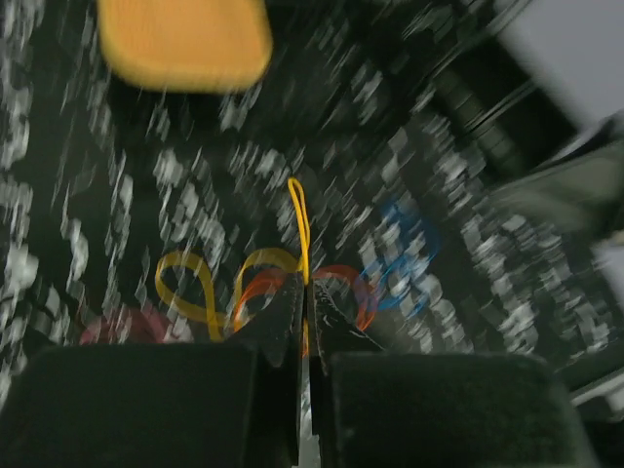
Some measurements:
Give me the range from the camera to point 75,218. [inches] about 17.0 in
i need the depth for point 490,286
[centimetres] about 60.6 cm
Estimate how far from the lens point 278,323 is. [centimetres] about 9.6 cm
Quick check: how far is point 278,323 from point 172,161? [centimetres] about 45.7 cm
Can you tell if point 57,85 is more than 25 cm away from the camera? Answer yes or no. yes
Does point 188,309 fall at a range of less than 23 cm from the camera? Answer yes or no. no
